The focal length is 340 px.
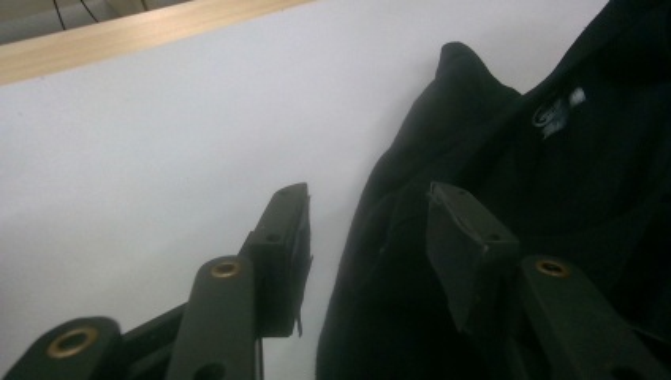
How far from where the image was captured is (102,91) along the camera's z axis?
0.804 feet

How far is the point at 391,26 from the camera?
32.6 cm

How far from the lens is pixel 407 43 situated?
31.0cm

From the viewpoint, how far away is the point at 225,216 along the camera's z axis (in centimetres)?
19.3

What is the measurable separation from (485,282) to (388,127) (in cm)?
18.2

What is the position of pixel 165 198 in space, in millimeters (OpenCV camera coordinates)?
(-98, 5, 196)

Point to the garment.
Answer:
(553, 197)

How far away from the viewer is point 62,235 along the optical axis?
7.05 inches

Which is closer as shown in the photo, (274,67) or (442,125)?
(442,125)

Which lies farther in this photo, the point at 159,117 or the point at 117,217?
the point at 159,117

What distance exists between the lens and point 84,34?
320 mm

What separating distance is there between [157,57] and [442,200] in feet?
0.884

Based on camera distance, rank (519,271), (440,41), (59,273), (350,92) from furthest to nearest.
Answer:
(440,41), (350,92), (59,273), (519,271)

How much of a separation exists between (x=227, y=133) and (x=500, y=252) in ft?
0.647

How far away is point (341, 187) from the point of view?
20.9cm

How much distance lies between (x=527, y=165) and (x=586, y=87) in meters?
0.060

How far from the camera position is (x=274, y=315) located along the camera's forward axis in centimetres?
7.5

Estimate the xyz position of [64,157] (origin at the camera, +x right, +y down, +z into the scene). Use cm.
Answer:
(-16.7, -2.0, 20.9)
